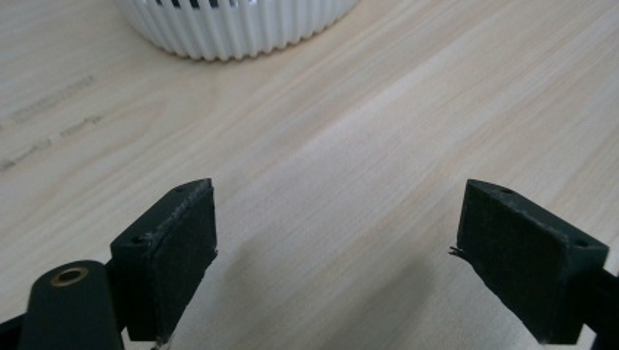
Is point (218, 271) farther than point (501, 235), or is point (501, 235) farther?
point (218, 271)

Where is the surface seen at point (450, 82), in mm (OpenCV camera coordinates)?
(69, -46, 155)

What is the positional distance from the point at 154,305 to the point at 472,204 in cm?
8.3

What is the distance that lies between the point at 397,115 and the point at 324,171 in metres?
0.045

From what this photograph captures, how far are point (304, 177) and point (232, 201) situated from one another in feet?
0.100

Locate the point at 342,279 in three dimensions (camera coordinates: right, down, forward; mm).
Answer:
(12, 37, 113)

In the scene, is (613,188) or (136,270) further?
(613,188)

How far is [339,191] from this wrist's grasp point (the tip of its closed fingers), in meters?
0.015

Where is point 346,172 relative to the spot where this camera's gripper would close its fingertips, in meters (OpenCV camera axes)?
(0.006, -0.008, 0.019)

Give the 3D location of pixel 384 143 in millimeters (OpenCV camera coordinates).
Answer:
(33, -14, 139)

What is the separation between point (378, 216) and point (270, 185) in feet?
0.147

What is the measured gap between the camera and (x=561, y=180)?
0.424ft

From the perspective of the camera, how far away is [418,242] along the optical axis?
0.388 feet

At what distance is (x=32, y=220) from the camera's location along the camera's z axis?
0.124 meters

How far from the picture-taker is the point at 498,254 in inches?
3.15

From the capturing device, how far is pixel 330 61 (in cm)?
16.2

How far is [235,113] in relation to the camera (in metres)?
0.148

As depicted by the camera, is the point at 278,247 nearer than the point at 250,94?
Yes

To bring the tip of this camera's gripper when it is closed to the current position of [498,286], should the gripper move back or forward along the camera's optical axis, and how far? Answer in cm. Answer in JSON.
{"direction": "back", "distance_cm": 3.3}

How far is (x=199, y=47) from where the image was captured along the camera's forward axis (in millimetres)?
148

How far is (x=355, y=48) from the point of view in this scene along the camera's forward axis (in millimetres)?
167

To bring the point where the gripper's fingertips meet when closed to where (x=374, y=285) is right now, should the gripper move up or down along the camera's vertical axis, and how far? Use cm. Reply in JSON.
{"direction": "down", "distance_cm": 3.1}

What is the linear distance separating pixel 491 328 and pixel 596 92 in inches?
5.02

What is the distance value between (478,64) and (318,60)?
0.265ft

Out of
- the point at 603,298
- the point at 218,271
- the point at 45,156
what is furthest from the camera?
the point at 45,156

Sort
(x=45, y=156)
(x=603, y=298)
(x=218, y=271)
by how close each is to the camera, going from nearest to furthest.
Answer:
1. (x=603, y=298)
2. (x=218, y=271)
3. (x=45, y=156)

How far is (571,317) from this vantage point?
0.065 meters
